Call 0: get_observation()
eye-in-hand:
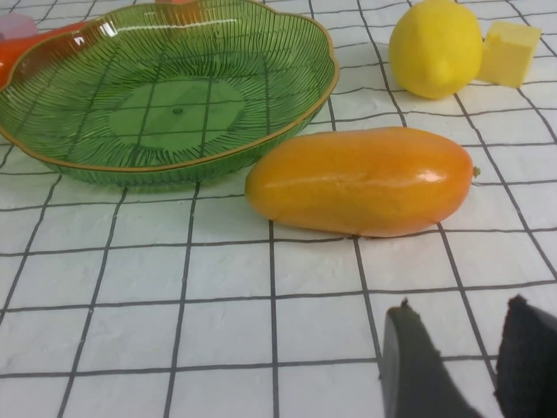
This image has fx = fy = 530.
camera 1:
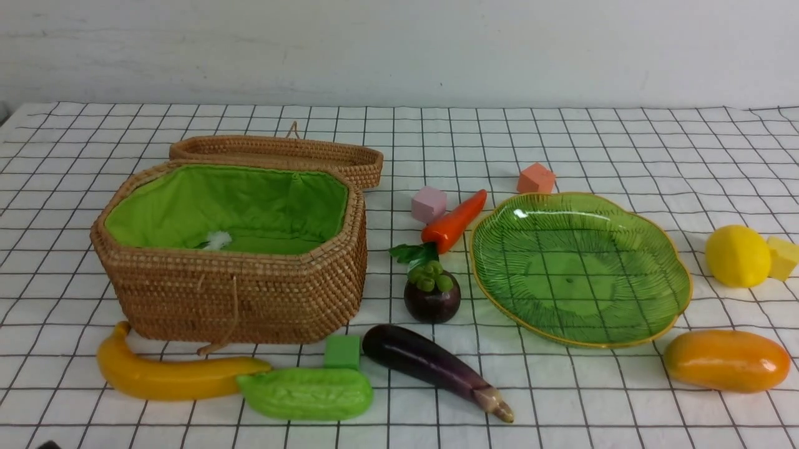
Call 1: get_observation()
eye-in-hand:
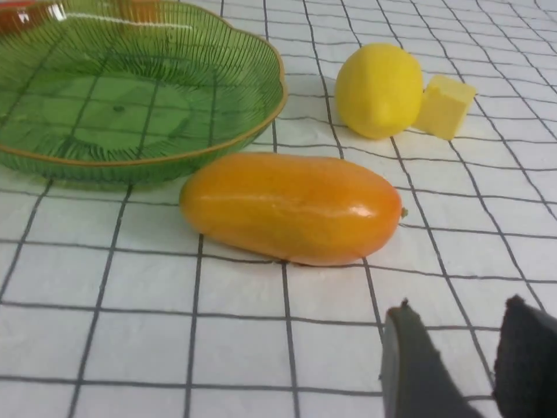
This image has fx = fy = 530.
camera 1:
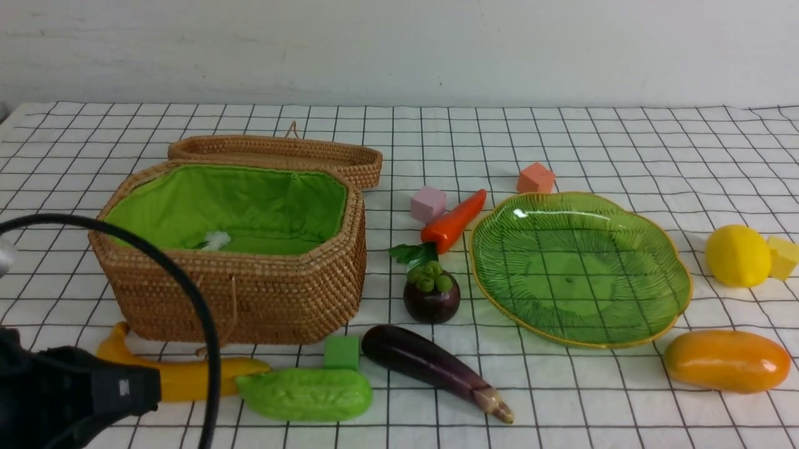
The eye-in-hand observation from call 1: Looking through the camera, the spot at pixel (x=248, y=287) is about 28 cm away.
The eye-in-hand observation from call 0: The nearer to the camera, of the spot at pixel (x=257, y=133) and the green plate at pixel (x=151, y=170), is the green plate at pixel (x=151, y=170).
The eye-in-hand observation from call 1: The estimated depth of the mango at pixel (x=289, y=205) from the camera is 27 cm.
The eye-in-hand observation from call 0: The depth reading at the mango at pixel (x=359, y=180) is 27 cm.
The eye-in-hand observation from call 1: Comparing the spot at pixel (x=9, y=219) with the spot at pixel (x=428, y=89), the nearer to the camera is the spot at pixel (x=9, y=219).
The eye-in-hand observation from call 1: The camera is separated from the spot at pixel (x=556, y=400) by 10 cm.
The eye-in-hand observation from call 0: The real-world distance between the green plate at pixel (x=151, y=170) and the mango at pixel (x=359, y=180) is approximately 12 cm.
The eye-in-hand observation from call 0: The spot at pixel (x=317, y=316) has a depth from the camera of 26 cm.
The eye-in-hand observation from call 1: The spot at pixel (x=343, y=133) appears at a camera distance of 41 cm.
